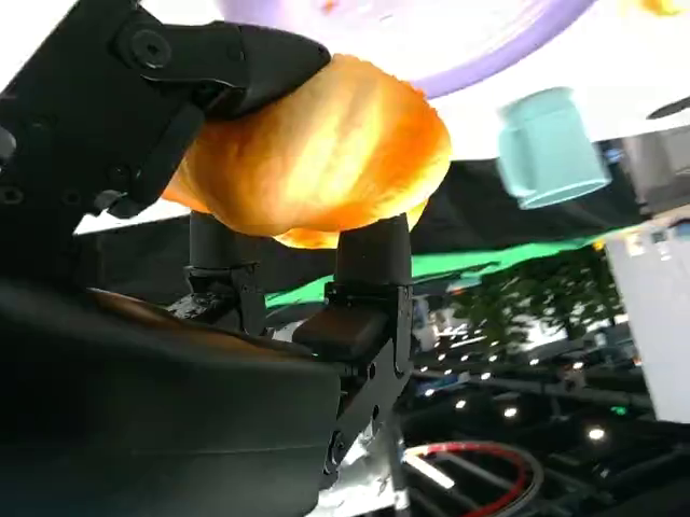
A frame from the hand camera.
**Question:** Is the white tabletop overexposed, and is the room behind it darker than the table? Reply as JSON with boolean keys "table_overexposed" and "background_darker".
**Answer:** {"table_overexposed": true, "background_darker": true}

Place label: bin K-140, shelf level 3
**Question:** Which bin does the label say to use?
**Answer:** The label says to use bin K-140.

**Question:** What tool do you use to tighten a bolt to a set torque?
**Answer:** A torque wrench

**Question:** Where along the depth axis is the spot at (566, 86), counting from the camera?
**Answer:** 0.39m

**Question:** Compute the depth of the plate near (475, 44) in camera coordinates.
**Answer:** 0.26m

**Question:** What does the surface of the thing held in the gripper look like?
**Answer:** Golden brown with paler streaks

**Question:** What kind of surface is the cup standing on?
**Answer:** A white tabletop

